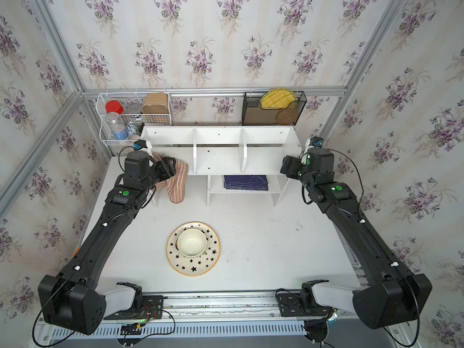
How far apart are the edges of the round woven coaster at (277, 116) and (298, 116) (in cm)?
10.0
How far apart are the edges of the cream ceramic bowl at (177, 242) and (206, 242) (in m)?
0.119
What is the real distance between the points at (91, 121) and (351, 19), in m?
1.169
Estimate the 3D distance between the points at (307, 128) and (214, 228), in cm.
73.9
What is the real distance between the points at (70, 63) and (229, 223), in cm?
92.9
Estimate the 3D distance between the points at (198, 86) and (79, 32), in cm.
48.8
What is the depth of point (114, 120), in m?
0.857
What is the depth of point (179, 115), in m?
1.094
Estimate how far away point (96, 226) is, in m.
0.472
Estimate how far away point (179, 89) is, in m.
0.987
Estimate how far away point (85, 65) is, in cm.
88.8
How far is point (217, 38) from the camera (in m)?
0.834
